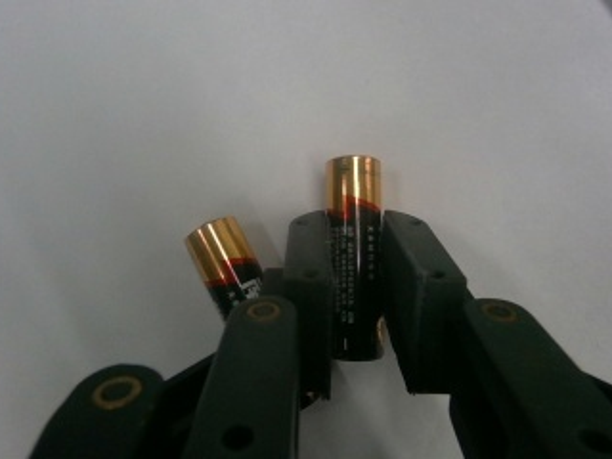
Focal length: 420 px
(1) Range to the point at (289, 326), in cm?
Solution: ~6.7 centimeters
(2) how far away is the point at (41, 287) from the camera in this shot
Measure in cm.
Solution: ~11.5 centimeters
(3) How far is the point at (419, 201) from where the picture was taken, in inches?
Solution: ~4.5 inches
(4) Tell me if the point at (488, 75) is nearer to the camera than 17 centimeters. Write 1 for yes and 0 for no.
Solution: 1
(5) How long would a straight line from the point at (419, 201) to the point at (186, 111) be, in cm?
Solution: ~7.1 centimeters
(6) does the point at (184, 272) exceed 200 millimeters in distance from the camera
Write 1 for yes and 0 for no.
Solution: 0
